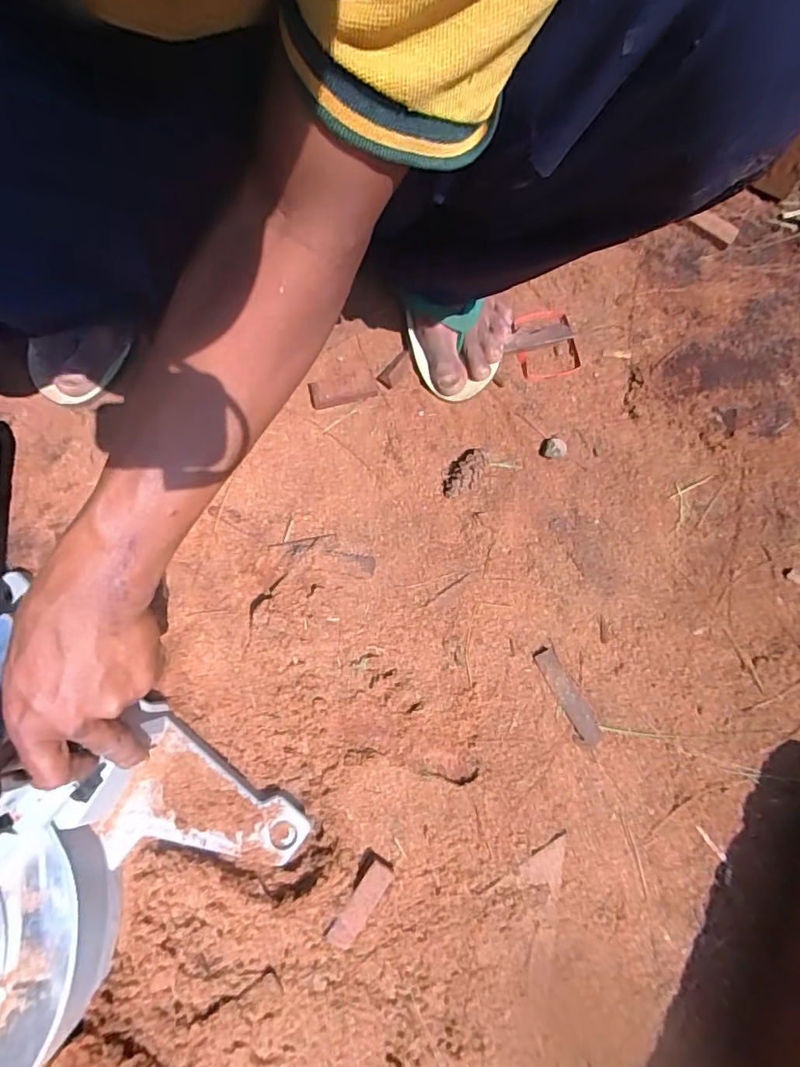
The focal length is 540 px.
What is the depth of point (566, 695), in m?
0.474
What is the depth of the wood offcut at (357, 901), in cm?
43.0
